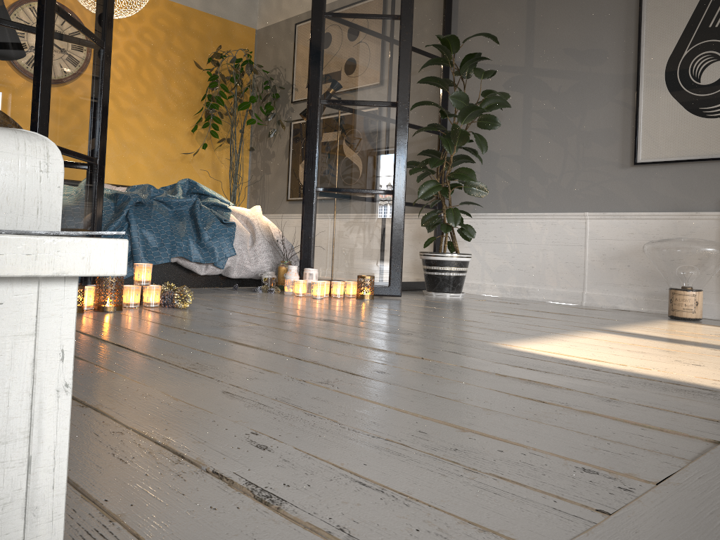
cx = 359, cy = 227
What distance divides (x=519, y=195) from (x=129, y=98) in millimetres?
3712

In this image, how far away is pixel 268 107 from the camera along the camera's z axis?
19.6 feet

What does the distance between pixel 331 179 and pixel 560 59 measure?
1.78m

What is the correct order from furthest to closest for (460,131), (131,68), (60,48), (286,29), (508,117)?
(286,29) → (131,68) → (508,117) → (460,131) → (60,48)

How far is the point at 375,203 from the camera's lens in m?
3.89

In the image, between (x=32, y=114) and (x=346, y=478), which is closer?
(x=346, y=478)

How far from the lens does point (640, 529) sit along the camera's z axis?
0.74 metres

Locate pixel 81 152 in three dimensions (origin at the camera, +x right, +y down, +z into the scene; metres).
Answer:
(-1.24, -0.33, 2.77)

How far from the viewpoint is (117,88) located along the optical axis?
18.8ft

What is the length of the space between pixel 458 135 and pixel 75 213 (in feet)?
7.31

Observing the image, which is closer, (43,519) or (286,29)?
(43,519)

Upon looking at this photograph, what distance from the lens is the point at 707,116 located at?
3.53m

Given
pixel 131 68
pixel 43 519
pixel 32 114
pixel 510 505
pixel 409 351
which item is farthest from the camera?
pixel 131 68

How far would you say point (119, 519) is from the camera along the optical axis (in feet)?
2.32

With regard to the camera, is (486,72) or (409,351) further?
(486,72)

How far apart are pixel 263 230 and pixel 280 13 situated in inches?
128

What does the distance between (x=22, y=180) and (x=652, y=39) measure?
4068 millimetres

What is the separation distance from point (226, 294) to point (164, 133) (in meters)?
2.98

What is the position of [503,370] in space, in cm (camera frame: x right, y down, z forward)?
(39, 39, 168)

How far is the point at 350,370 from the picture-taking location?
1.60 m

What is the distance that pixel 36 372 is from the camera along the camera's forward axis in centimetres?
40

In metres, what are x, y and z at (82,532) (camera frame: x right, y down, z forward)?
(-0.30, 0.33, 0.67)

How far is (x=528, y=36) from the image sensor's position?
441 centimetres
